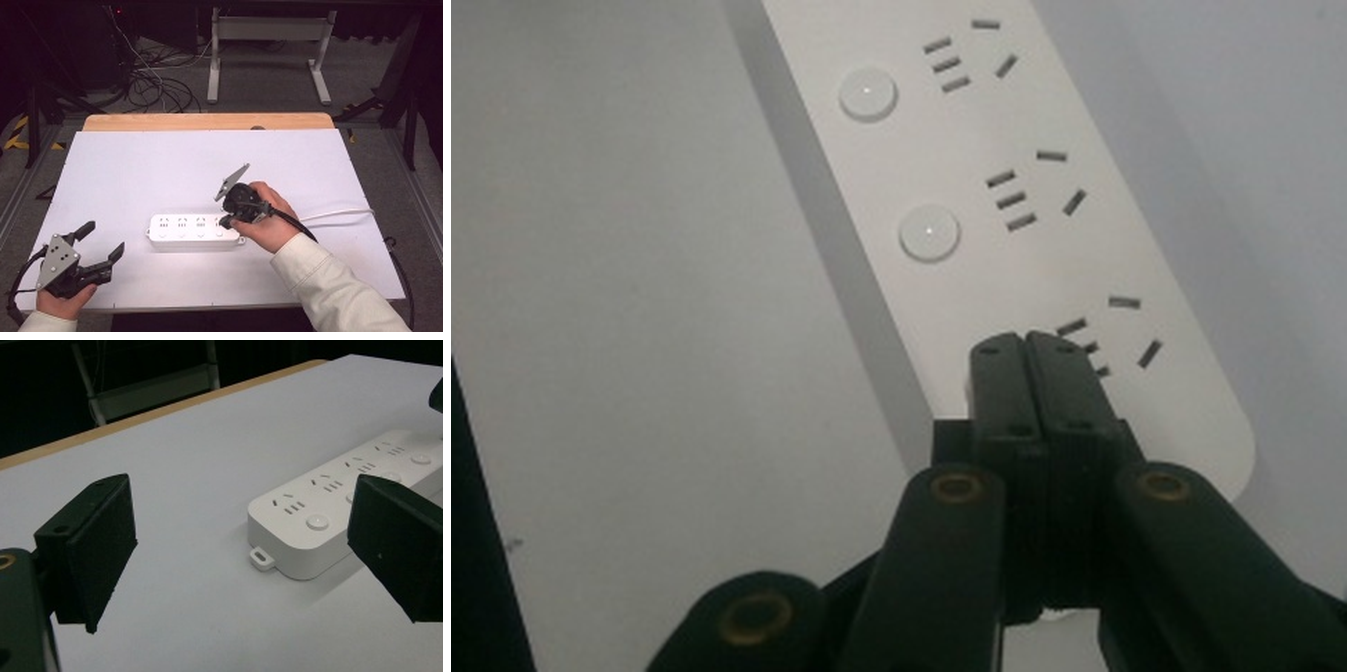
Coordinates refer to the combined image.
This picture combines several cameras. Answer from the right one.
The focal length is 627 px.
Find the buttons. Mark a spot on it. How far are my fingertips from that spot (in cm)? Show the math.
Where the fingertips would meet: pixel (1004, 380), depth ≈ 11.2 cm
Buttons: pixel (925, 231), depth ≈ 15.6 cm
Forward = object depth - fingertip depth = 15.6 - 11.2 = 4.4 cm
Right of the fingertips ≈ -1.6 cm
Down from the fingertips ≈ -3.5 cm
Straight-line distance = √(forward² + right² + down²) = √(4.4² + (-1.6)² + (-3.5)²) = 5.8 cm
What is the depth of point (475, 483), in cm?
18.2
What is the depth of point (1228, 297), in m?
0.183
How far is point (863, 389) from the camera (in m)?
0.181
